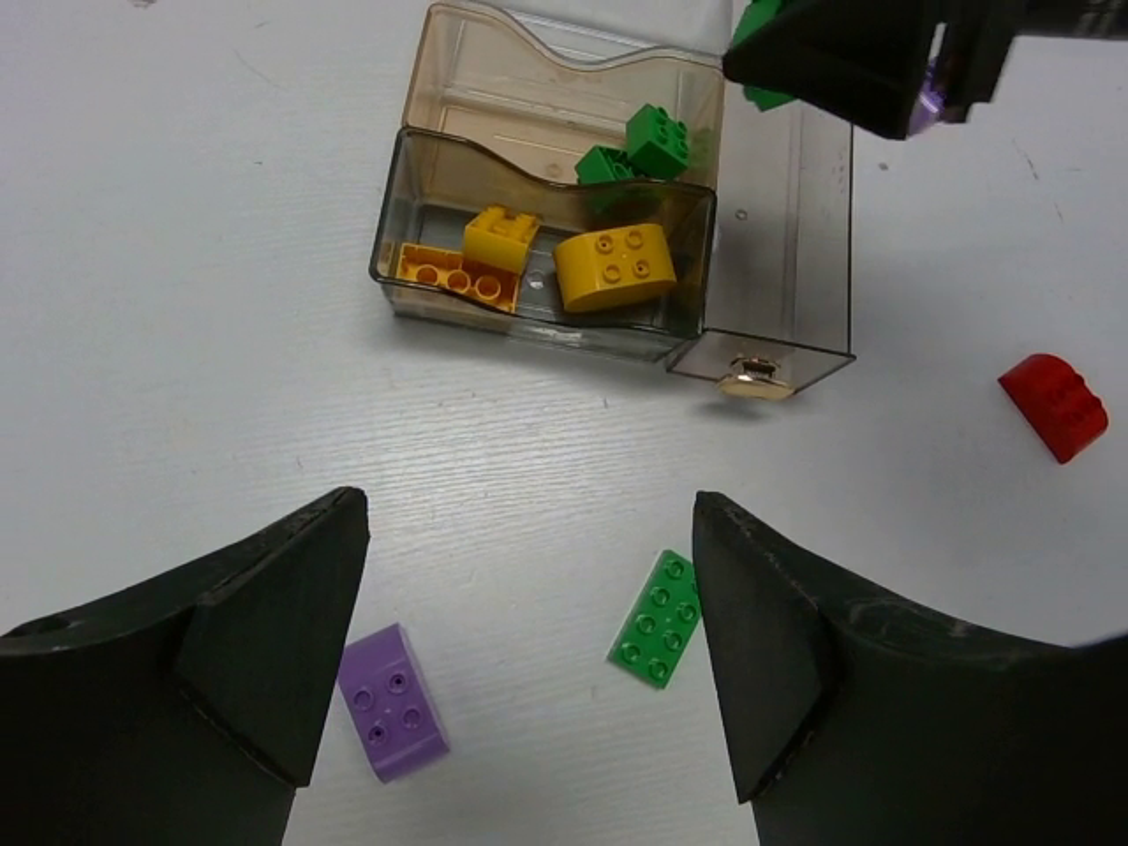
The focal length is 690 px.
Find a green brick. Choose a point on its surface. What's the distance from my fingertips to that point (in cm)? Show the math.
Where the fingertips would meet: pixel (525, 507), depth ~ 14.9 cm
Green brick: pixel (601, 166), depth ~ 38.0 cm
Forward = object depth - fingertip depth = 38.0 - 14.9 = 23.1 cm
Right of the fingertips ~ 3.3 cm
Down from the fingertips ~ -16.1 cm
Distance = sqrt(forward**2 + right**2 + down**2) = sqrt(23.1**2 + 3.3**2 + (-16.1)**2) = 28.3 cm
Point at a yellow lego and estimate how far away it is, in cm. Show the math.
Location: (612, 268)
Edges: (557, 278), (670, 258)
Size in pixels = sqrt((670 - 557)**2 + (278 - 258)**2) = 115 px
True size ~ 6.0 cm
Distance from the camera = focal length * true size / size in pixels = 690 * 6.0 / 115 = 36.0 cm
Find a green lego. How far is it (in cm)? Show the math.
Location: (663, 617)
Edges: (635, 605), (692, 633)
Size in pixels = sqrt((692 - 635)**2 + (633 - 605)**2) = 64 px
True size ~ 3.3 cm
Distance from the camera = focal length * true size / size in pixels = 690 * 3.3 / 64 = 35.6 cm
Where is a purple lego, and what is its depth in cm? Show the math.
Location: (397, 723)
Edges: (364, 638), (415, 769)
Size in pixels = sqrt((415 - 364)**2 + (769 - 638)**2) = 141 px
True size ~ 6.1 cm
Distance from the camera = focal length * true size / size in pixels = 690 * 6.1 / 141 = 29.9 cm
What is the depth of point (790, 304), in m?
0.41
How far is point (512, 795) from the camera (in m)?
0.33
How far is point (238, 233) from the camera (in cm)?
38.1
